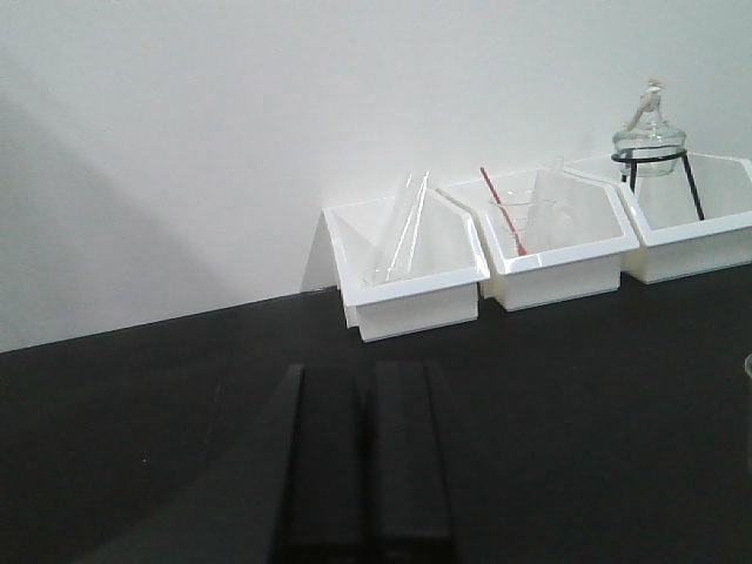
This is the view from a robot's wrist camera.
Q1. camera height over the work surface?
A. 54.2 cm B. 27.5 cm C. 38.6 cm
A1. B. 27.5 cm

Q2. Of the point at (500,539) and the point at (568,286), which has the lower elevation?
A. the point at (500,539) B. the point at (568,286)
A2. B. the point at (568,286)

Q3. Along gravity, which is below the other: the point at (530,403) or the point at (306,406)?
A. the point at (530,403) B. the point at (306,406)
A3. A. the point at (530,403)

